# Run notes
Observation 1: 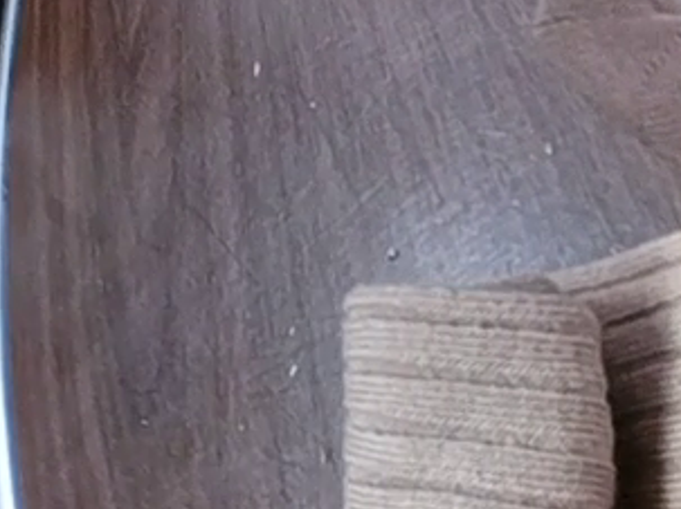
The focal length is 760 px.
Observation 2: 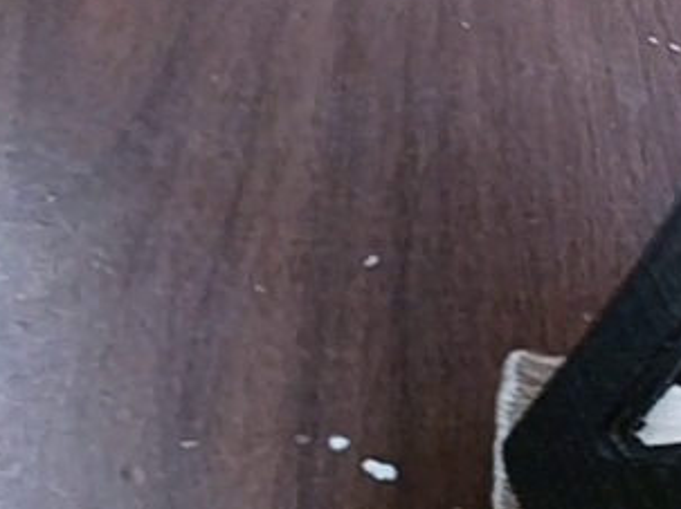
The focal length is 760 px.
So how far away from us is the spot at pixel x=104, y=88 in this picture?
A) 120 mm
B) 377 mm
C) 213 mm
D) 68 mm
A
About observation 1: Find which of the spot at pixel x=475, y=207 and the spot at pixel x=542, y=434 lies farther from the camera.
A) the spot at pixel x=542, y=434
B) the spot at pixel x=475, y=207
B
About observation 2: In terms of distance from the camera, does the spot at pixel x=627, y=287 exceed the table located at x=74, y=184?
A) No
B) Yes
A
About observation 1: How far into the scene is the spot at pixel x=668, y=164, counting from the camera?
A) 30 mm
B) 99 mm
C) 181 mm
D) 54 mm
B
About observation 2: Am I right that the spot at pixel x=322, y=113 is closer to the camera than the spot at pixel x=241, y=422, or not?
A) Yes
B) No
B
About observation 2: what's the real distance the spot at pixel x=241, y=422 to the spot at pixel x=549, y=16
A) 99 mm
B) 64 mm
A
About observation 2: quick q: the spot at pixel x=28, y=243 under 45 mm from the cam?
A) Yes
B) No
B
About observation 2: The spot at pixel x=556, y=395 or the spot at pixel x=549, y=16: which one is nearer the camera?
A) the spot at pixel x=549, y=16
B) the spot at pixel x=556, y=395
B
